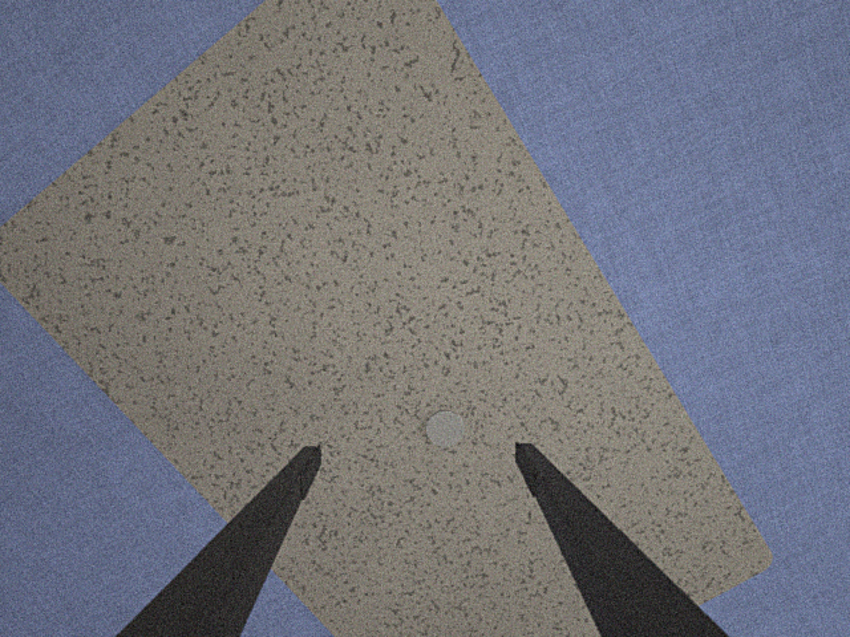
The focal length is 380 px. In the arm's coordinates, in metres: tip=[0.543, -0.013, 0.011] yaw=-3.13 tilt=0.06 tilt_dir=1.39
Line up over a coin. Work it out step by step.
Coin: pixel (445, 427)
Spot straight below the gripper: (419, 386)
Offset right in the image ≈ 0.016 m
Offset up in the image ≈ -0.025 m
Image right, in the arm's axes = (cos(yaw), sin(yaw)) = (cos(-3.13), sin(-3.13)) = (-1.000, -0.012)
Image up, in the arm's axes = (-sin(yaw), cos(yaw)) = (0.012, -1.000)
Move = offset right × image right + offset up × image up = 0.016 × (-1.000, -0.012) + (-0.025) × (0.012, -1.000) = (-0.016, 0.025) m
New position = tip + move = (0.543, -0.013) + (-0.016, 0.025) = (0.527, 0.012) m
Distance to move = √((-0.016)² + 0.025²) = 0.030 m
Lined up before the move (within 0.02 m)? 0.030 ≥ 0.02, so no
